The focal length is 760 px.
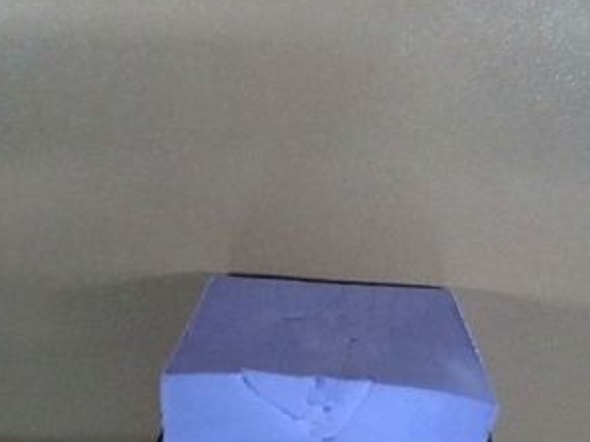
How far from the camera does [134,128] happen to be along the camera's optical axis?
0.191 meters

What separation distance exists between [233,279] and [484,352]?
68 millimetres

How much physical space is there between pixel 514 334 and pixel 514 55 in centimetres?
7.2

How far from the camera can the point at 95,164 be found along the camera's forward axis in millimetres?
194

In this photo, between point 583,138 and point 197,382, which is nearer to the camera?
point 197,382

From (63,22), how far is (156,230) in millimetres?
55

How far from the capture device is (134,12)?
0.606 feet

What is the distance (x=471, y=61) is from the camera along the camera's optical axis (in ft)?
0.592

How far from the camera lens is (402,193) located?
7.44 inches

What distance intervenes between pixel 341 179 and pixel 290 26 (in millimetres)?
39

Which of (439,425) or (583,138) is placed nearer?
(439,425)

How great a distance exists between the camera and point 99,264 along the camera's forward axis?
0.199 meters

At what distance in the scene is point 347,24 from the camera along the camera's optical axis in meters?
0.181

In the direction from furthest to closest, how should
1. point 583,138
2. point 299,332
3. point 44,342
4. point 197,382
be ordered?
point 44,342, point 583,138, point 299,332, point 197,382

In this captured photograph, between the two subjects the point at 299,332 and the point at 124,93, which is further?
the point at 124,93

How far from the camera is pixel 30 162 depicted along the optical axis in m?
0.195

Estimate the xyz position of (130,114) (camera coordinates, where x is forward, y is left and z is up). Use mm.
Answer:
(190, 40, 26)

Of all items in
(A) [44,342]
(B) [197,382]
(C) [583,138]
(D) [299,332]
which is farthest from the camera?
(A) [44,342]

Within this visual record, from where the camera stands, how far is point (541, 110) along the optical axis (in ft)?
0.595

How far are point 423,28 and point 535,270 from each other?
2.66 inches

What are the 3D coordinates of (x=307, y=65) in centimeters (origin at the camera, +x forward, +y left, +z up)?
(18.4, -0.3, 3.8)

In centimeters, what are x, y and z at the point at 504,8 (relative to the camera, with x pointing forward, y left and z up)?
(17.7, -5.0, 5.1)

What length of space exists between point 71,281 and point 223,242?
4.0cm
